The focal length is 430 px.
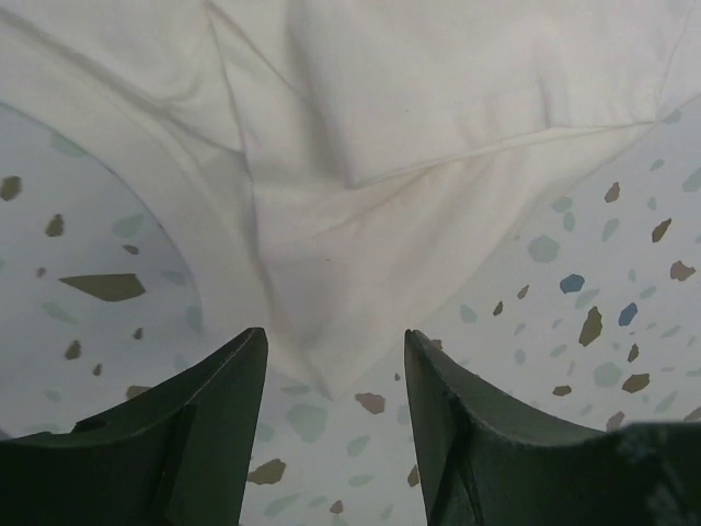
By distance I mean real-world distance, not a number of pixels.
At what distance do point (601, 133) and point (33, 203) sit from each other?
0.26m

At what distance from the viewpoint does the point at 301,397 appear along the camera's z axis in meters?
0.23

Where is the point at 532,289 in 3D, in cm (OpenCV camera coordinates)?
(9.8, 1.3, 23.7)

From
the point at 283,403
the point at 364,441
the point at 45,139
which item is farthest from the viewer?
the point at 364,441

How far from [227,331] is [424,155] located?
125 millimetres

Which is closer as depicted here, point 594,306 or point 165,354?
point 165,354

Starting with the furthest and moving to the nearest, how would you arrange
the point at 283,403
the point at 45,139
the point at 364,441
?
the point at 364,441 → the point at 283,403 → the point at 45,139

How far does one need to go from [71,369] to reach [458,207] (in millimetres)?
198

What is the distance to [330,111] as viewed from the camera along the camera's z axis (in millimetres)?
180

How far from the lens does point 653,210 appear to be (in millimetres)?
236

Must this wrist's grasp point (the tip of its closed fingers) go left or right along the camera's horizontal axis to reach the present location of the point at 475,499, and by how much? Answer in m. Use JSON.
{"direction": "right", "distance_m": 0.026}

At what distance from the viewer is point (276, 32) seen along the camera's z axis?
0.17 m

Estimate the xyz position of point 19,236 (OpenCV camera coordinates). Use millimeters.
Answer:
(-138, -12, 172)

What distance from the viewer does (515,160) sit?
0.21 meters

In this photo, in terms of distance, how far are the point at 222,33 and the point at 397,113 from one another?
76mm

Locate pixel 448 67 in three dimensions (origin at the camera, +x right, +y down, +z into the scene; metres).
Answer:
(0.039, -0.086, 0.184)

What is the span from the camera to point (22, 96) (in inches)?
6.11

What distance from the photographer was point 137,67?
0.16 meters

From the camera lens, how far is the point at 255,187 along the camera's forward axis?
0.18 metres

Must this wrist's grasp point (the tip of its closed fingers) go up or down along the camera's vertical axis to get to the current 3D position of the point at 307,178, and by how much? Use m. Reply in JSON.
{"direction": "up", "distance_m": 0.063}

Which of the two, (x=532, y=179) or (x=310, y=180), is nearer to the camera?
(x=310, y=180)

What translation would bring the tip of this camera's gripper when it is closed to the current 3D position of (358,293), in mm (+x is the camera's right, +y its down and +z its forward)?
(9, -11, 66)

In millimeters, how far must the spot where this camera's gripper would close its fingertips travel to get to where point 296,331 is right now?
70

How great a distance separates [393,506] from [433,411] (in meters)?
0.22

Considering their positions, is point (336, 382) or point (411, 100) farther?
point (336, 382)

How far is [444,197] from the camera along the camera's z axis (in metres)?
0.21

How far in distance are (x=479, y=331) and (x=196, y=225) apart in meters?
0.16
